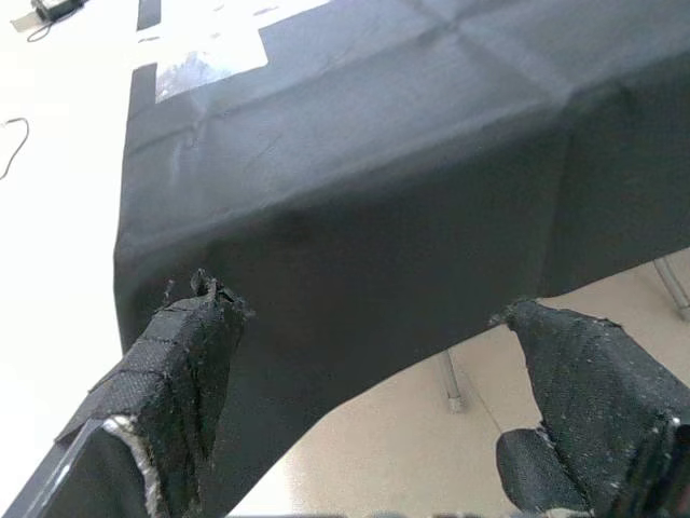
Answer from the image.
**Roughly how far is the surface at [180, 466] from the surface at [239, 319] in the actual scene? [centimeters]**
I get 3.8 centimeters.

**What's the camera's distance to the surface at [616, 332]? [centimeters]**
7.8 centimeters from the camera.

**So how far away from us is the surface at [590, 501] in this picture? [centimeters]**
The surface at [590, 501] sits about 7.7 centimeters away.

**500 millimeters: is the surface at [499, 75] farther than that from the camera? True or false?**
False.

